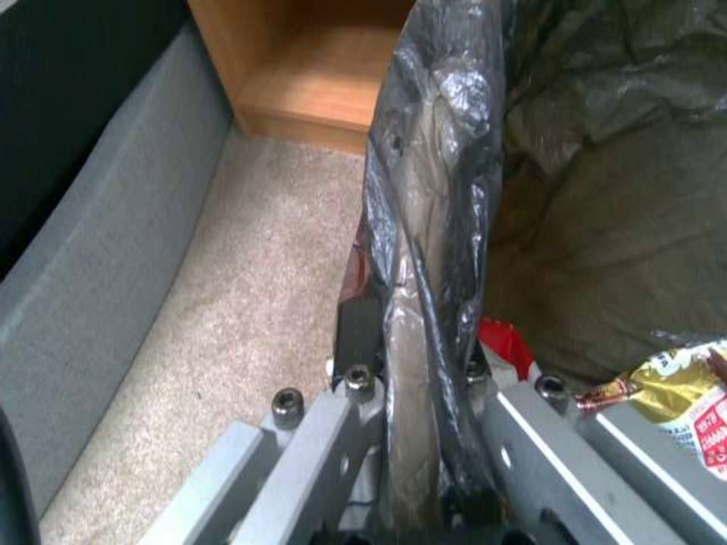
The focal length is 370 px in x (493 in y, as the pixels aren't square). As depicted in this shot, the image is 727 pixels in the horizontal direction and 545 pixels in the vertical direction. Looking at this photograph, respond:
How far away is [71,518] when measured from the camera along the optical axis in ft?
1.69

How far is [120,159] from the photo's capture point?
1.683ft

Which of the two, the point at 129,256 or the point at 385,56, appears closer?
the point at 129,256

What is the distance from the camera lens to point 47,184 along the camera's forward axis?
46.2 centimetres

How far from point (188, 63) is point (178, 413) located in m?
0.42

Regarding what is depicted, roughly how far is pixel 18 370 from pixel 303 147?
0.49 metres

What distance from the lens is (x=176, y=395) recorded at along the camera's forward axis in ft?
1.83

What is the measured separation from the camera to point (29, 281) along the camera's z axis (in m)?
0.45

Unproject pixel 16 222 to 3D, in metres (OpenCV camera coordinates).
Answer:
(-0.418, -0.048, 0.443)

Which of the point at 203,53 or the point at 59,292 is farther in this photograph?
the point at 203,53

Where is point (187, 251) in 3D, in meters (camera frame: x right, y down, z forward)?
(-0.310, -0.032, 0.655)

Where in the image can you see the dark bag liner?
(431, 228)

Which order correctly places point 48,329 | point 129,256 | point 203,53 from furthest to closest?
point 203,53
point 129,256
point 48,329

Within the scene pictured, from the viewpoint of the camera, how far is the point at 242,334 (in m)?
0.58

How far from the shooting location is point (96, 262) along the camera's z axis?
506 mm

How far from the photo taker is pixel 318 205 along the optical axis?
649 mm

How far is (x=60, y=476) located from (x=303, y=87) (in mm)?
591

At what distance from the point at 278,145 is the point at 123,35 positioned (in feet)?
0.92
